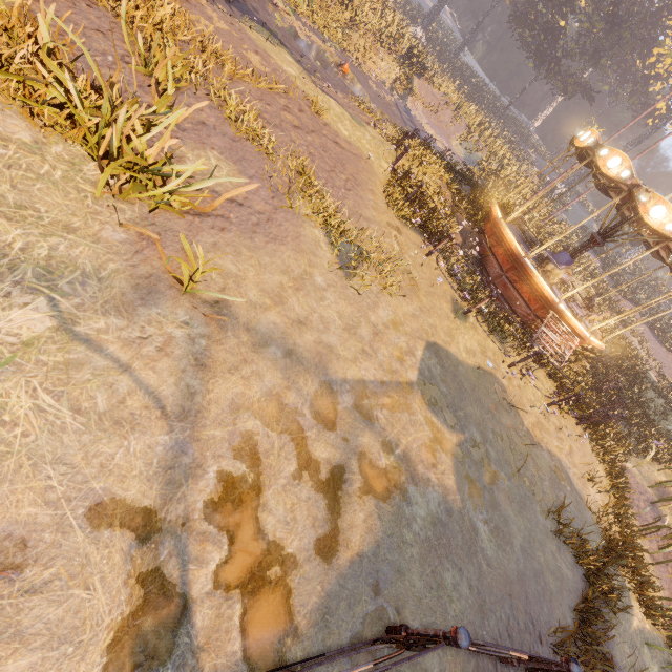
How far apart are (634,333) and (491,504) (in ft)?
99.5

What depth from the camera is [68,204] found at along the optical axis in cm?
359

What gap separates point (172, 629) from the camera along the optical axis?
2.59 m

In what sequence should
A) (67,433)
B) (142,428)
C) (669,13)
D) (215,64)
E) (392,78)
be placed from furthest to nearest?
(669,13)
(392,78)
(215,64)
(142,428)
(67,433)

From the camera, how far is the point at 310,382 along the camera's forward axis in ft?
15.4

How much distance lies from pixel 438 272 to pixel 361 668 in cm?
891

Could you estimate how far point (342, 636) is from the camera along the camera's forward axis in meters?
3.32

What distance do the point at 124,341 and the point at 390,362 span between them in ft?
13.7

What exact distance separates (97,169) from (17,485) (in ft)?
11.6

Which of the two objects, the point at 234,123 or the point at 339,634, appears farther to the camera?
the point at 234,123

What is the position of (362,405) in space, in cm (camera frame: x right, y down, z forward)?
(41, 106, 509)

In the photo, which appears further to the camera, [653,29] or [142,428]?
[653,29]

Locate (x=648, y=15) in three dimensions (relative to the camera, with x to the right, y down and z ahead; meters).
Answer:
(40.85, -41.95, 43.94)

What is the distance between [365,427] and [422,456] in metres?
1.24

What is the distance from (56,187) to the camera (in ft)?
11.8

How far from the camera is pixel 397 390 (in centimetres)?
584

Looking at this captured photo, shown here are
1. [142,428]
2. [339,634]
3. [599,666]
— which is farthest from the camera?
[599,666]

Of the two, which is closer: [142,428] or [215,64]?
[142,428]

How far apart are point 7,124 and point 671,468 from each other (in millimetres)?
20900

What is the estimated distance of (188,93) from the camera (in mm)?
6090

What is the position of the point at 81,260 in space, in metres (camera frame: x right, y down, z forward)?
(-2.56, -0.75, 3.38)

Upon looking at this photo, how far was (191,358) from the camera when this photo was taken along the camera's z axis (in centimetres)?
364

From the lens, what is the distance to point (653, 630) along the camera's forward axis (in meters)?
7.67
